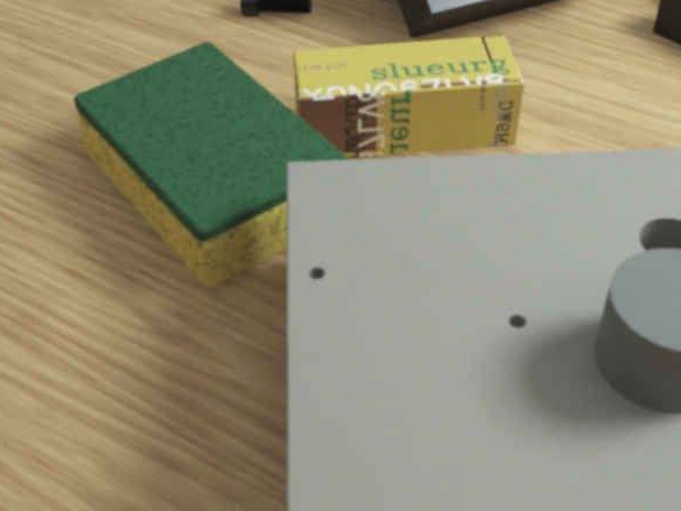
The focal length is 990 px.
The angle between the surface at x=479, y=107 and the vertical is 0 deg.
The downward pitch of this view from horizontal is 46 deg.
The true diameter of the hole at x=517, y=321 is 0.005 meters.
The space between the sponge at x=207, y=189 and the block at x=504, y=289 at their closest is 0.006 meters.
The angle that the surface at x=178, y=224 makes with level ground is 89 deg.
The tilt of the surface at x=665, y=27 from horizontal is 90 deg.
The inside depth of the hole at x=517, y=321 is 0.004 meters.
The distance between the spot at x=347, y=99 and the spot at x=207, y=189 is 0.068 meters.
